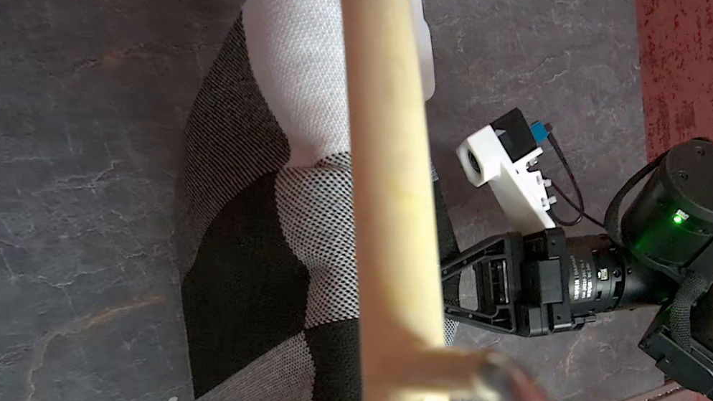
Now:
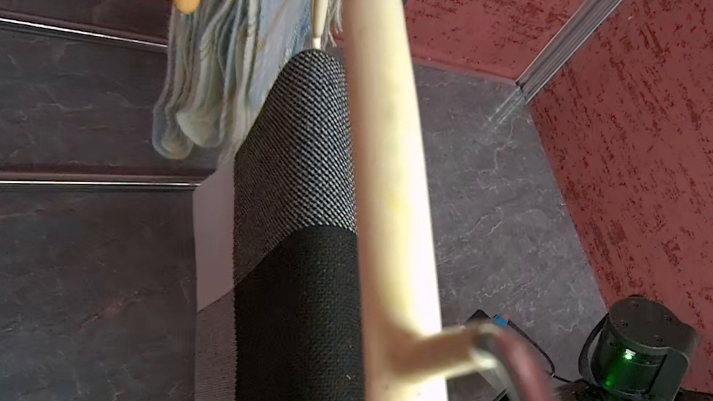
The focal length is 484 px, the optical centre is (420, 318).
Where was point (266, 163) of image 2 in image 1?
moved
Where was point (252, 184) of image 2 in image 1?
moved
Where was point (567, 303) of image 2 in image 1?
[611, 183]
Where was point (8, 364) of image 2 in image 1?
out of view
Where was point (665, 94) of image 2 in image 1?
out of view
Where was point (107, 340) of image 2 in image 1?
[105, 95]
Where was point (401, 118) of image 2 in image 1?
moved
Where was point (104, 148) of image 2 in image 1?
out of view
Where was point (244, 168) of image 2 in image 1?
moved
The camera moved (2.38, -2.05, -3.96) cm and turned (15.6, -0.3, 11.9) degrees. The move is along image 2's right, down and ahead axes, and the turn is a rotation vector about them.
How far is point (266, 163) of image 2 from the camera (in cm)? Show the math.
Same point in image 1: it moved, so can't triangulate
Estimated depth ≈ 19.9 cm
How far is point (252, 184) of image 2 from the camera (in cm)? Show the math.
Same point in image 1: it moved, so can't triangulate
Estimated depth ≈ 20.9 cm
